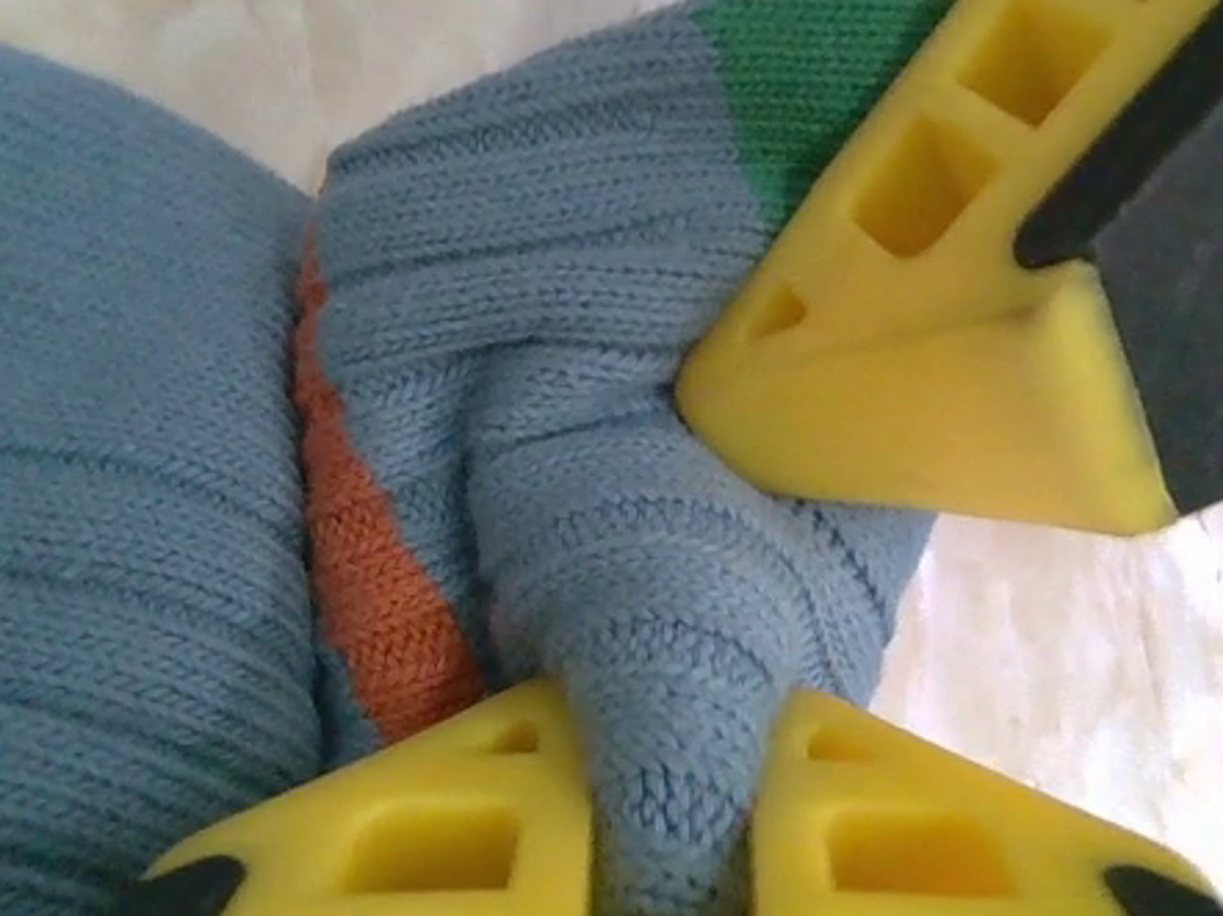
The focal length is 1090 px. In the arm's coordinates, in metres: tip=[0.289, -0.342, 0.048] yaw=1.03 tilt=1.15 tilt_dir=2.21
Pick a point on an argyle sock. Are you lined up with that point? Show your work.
Argyle sock: at (56, 618)
Spot straight below the gripper: (671, 749)
Offset right in the image ≈ -0.047 m
Offset up in the image ≈ 0.006 m
Image right, in the arm's axes = (cos(yaw), sin(yaw)) = (cos(1.03), sin(1.03)) = (0.515, 0.857)
Image up, in the arm's axes = (-sin(yaw), cos(yaw)) = (-0.857, 0.515)
Move = offset right × image right + offset up × image up = -0.047 × (0.515, 0.857) + 0.006 × (-0.857, 0.515) = (-0.029, -0.037) m
New position = tip + move = (0.289, -0.342) + (-0.029, -0.037) = (0.260, -0.379) m
Distance to move = √((-0.029)² + (-0.037)²) = 0.047 m
Lined up (within 0.02 m)? 0.047 ≥ 0.02, so no
